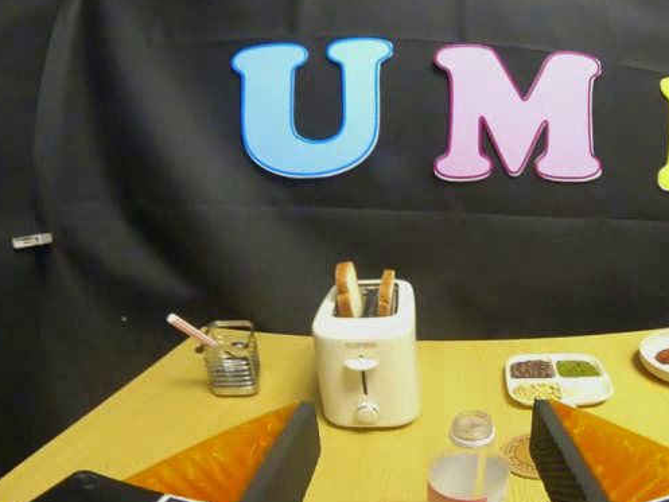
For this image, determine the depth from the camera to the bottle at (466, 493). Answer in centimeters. Roughly 25.3 centimeters.
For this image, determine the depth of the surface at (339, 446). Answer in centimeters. Roughly 49.7 centimeters.
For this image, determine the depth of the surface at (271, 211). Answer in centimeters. Roughly 85.9 centimeters.
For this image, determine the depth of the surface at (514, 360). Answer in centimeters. Roughly 64.6 centimeters.
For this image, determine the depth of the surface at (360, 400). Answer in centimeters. Roughly 50.9 centimeters.
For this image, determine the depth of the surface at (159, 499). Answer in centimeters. Roughly 7.8 centimeters.
